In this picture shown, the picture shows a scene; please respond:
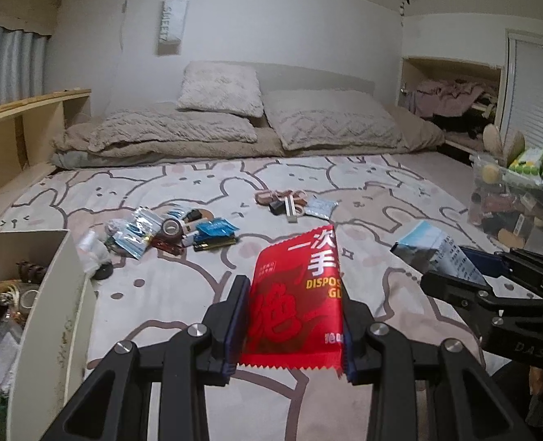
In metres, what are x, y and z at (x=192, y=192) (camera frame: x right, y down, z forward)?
(-0.212, -0.075, 0.649)

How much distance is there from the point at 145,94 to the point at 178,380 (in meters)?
1.39

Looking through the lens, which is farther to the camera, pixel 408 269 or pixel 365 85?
pixel 365 85

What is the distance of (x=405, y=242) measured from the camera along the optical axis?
0.16 metres

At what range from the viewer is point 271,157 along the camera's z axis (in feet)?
3.25

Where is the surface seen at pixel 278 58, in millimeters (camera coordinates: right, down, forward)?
(29, -883, 1178)

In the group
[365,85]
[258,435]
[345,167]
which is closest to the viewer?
[258,435]

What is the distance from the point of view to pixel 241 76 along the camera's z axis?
1.03m

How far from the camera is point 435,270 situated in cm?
14.5

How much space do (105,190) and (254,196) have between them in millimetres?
441

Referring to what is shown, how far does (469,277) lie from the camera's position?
0.472 feet

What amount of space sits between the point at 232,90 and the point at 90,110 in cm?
80.5

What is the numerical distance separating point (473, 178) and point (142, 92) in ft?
4.81

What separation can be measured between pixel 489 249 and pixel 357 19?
58.67 inches

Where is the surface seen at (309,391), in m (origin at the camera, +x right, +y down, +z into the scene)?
(0.037, 0.179, 0.218)

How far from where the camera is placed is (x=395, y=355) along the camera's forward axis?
0.06 meters

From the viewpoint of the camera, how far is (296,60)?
3.962ft

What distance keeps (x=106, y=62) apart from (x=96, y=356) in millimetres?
1362

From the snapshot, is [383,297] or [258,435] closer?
[258,435]

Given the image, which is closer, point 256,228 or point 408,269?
point 408,269

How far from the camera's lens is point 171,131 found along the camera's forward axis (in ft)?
2.78

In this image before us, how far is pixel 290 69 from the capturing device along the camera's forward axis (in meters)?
1.23

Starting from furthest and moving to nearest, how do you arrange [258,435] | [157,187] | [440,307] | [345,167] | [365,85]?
[365,85]
[345,167]
[157,187]
[440,307]
[258,435]
